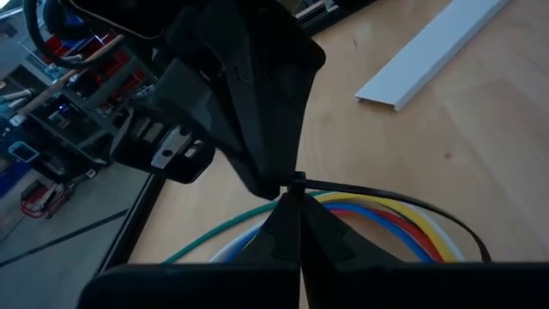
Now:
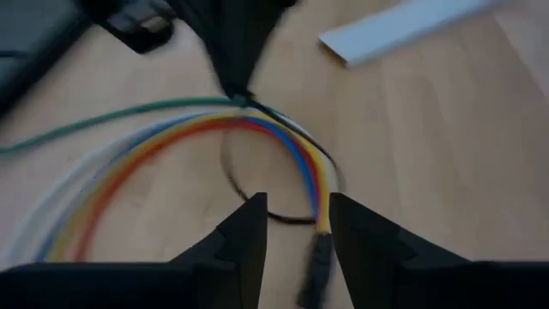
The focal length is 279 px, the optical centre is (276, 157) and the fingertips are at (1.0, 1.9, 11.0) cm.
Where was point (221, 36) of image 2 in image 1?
[245, 142]
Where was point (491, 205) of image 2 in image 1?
out of view
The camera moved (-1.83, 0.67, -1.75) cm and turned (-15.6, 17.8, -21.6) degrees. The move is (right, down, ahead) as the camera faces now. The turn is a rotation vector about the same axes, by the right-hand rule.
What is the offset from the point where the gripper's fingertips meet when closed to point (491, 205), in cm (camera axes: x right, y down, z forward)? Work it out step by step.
Same point in image 1: out of view, so can't triangulate
Depth by eye ≈ 17.8 cm
Right of the camera ≈ 13.9 cm
Down from the camera ≈ 3.1 cm
Offset = (right, down, depth) − fingertips = (13.9, 3.1, 17.8) − (1.0, 1.9, 11.0) = (12.9, 1.2, 6.8) cm
Between the fingers? no
